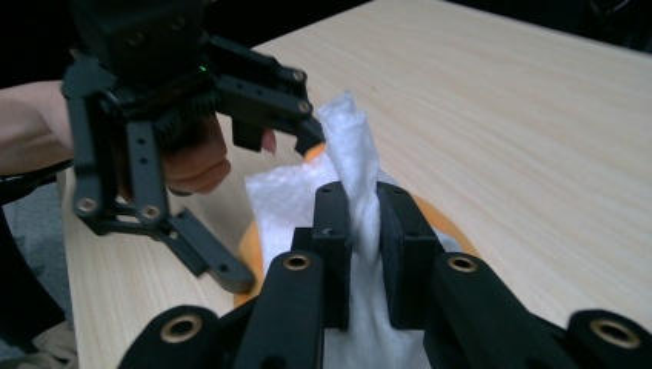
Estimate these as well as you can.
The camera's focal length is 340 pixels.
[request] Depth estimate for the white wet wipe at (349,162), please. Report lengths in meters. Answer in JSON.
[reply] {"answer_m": 0.105}
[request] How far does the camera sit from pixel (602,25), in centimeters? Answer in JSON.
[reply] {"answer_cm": 133.7}
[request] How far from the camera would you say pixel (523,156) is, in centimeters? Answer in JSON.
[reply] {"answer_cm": 28.9}
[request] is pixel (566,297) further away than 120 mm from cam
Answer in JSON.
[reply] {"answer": true}
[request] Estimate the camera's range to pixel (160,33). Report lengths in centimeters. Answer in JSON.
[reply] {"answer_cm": 14.6}
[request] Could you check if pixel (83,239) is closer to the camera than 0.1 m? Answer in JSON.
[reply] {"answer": false}
